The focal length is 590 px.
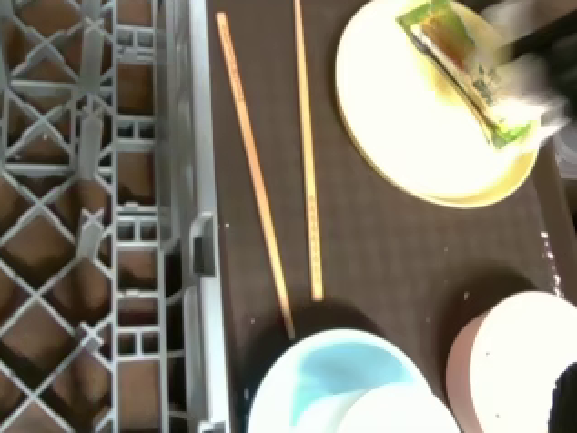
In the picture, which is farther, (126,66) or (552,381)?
(552,381)

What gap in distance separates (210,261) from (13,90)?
0.179m

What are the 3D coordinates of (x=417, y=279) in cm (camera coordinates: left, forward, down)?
(-9.3, 43.6, 4.5)

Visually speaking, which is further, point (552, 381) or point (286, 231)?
point (552, 381)

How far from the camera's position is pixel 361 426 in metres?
0.302

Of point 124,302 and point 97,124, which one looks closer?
point 97,124

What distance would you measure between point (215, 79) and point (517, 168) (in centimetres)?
25.2

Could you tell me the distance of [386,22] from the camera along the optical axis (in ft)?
1.576

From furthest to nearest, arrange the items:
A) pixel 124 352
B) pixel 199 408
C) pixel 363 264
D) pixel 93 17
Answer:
1. pixel 363 264
2. pixel 93 17
3. pixel 124 352
4. pixel 199 408

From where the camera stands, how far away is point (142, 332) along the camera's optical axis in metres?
0.351

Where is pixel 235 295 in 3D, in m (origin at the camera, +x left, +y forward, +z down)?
(0.035, 0.384, 0.051)

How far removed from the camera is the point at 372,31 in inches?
18.60

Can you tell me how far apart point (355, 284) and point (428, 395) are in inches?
4.28

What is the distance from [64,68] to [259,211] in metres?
0.158

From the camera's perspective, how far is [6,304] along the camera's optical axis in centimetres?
33.4

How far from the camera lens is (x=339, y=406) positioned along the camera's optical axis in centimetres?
32.1

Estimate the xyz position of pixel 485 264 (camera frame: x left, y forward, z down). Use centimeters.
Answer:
(-14.9, 46.0, 3.6)

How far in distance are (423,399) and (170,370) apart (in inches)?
5.67

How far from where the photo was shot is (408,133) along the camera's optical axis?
0.464 meters

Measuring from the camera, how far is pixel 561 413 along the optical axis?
97 millimetres

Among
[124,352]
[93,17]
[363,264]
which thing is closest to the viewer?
[124,352]

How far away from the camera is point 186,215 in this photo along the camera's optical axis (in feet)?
1.015

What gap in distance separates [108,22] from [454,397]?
0.347m
